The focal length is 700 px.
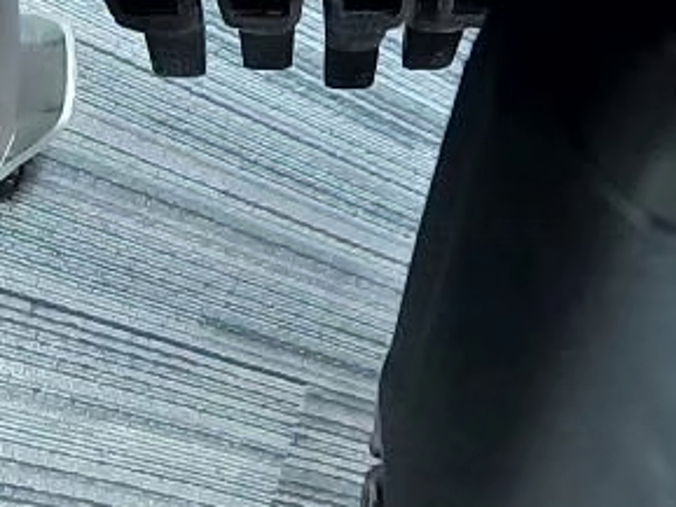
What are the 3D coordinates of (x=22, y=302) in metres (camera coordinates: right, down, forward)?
(-0.217, 0.033, 0.474)

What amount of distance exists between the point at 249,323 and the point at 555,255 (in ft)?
1.662

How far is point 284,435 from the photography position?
1.859ft

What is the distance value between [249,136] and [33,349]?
0.730ft

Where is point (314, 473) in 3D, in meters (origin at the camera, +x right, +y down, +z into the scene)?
(-0.019, 0.175, 0.579)

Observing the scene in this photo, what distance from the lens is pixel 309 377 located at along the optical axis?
57.6 cm

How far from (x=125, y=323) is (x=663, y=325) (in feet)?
1.607

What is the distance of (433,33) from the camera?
0.418ft

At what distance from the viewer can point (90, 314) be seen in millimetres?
496

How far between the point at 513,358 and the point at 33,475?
0.498 metres

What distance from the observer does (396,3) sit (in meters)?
0.122

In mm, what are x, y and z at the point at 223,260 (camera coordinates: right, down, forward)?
(-89, 5, 540)

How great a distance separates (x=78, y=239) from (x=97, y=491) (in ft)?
0.586

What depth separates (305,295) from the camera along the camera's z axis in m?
0.573

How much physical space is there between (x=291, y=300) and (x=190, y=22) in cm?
44.1

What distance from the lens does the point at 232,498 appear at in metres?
0.548

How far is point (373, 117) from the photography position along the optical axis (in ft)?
1.968

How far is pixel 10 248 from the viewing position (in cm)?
47.0
